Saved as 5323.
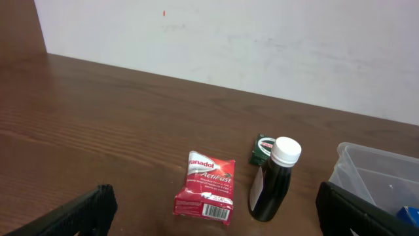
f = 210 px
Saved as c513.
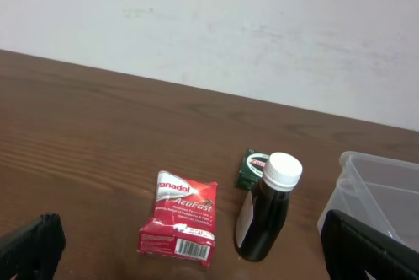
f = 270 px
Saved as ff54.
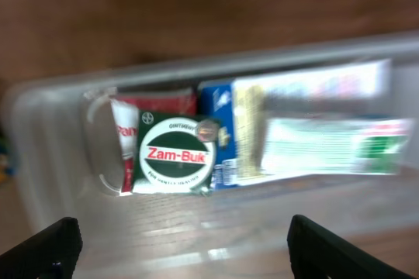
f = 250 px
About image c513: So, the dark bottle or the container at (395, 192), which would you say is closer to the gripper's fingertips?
dark bottle
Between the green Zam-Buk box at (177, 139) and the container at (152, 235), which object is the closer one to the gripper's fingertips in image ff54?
green Zam-Buk box
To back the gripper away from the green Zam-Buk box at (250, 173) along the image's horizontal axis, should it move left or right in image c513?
left
